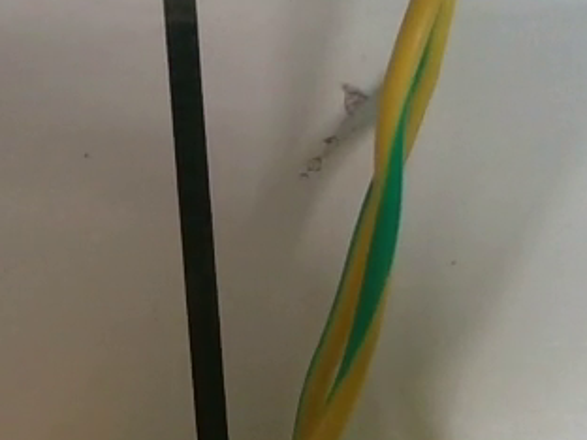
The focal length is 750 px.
A string stretched from point [61, 68] to point [136, 390] would measure 4.1cm.
Relative to the camera, point [256, 373] sits at a depth of 9.4cm.
The distance between the lens and point [61, 68] is 8.8cm.
Point [136, 390] has a depth from the camera of 9.2cm.
Straight-line distance, point [354, 17] to point [192, 98]: 2.2cm.
The range from the camera to point [497, 243] is 9.6cm.
As far as I can tell, point [117, 175] is 9.0cm from the camera.
